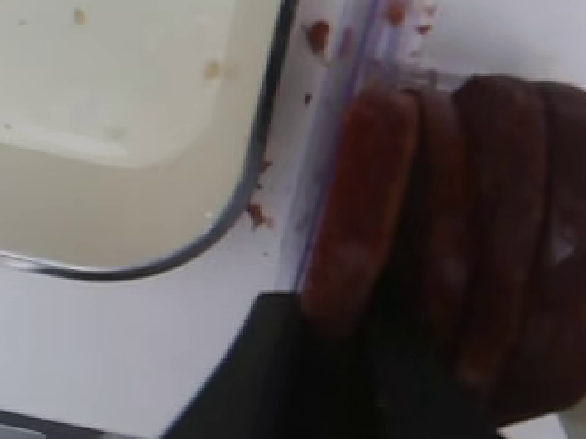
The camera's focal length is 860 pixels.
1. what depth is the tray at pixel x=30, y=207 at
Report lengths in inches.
Estimated at 6.3 in.
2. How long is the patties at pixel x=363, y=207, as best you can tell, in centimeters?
It's about 3.4 cm long.
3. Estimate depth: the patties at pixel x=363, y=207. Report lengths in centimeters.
10.8 cm or so.
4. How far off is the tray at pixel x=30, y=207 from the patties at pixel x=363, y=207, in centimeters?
Straight line: 8.0 cm.
